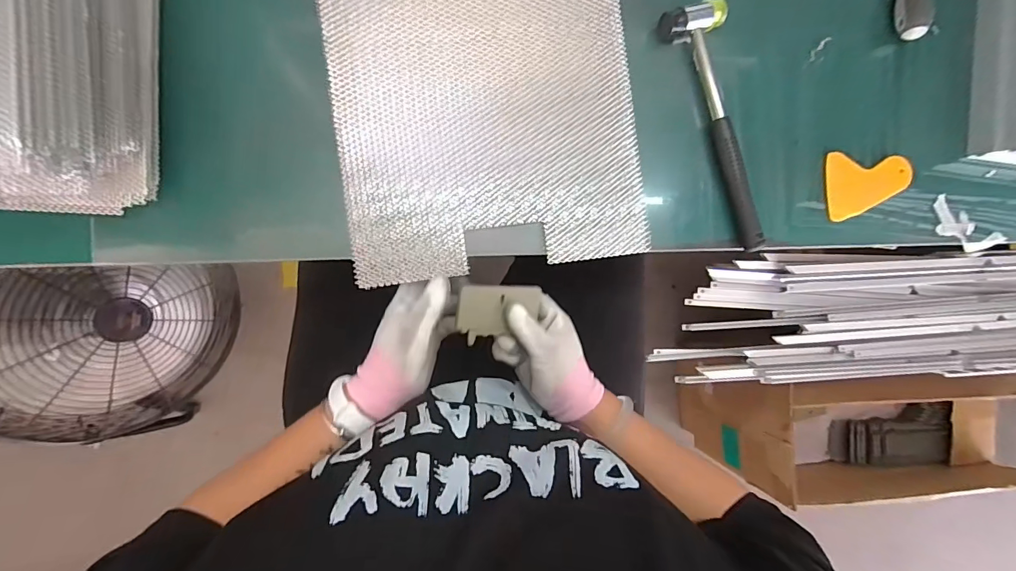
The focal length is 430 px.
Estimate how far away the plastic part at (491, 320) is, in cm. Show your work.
Edges: (455, 311), (541, 311)
Actual size: about 8.3 cm
Size in the image = 541 - 455 = 86 px
Distance from the camera = focal length * actual size / size in the image = 430 * 8.3 / 86 = 41.5 cm
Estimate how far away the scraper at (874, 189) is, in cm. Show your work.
Edges: (823, 178), (913, 178)
Actual size: about 9.5 cm
Size in the image = 913 - 823 = 90 px
Distance from the camera = focal length * actual size / size in the image = 430 * 9.5 / 90 = 45.4 cm
